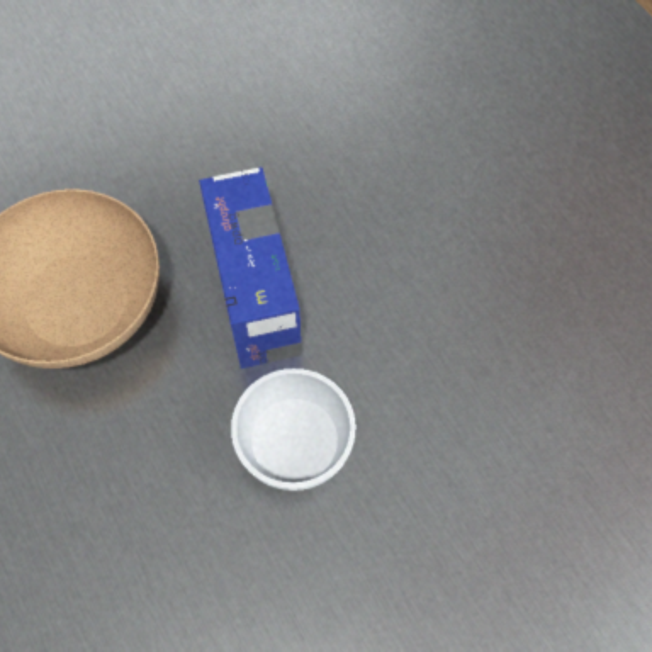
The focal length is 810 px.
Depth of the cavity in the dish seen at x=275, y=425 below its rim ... 2 centimetres
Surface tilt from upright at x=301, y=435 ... 90 degrees
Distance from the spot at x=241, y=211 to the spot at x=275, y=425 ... 10 centimetres
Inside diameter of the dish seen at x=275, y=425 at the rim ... 5 centimetres
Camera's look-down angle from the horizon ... 65 degrees
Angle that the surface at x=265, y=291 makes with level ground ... 0 degrees
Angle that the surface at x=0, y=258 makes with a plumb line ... 37 degrees
